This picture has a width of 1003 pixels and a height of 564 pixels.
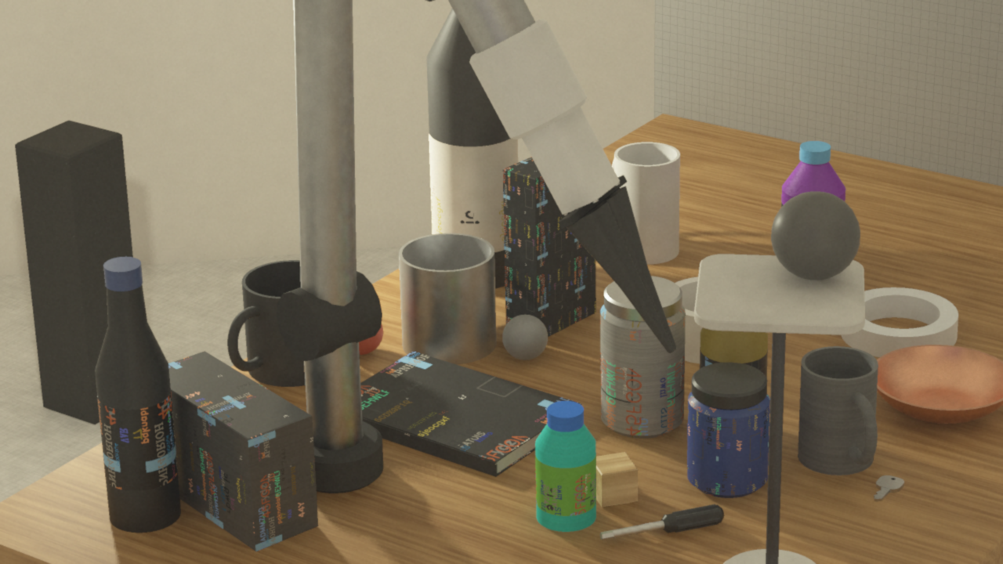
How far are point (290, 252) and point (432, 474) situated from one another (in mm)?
2622

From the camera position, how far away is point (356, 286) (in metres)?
2.050

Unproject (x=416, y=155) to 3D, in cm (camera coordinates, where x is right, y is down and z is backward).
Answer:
(-16.2, -24.0, -466.0)

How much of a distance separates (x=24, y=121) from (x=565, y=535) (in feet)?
8.928

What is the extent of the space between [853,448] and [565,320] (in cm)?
38.4

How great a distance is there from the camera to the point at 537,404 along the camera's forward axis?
7.218 feet

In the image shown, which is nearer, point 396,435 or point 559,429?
point 559,429

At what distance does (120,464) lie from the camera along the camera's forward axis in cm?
201.1

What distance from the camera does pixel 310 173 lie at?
1.979m

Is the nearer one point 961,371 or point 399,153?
point 961,371

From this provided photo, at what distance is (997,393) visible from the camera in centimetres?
220.7

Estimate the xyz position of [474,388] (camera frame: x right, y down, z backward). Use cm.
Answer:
(-2.5, 9.7, -223.0)

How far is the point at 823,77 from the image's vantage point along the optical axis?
9.059 feet

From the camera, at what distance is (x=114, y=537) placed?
6.658 feet

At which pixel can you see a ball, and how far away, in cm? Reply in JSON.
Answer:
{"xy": [816, 235], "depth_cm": 180.8}

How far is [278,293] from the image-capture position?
232.2 centimetres

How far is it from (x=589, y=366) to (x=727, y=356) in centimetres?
22.0

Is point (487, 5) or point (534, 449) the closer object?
point (487, 5)
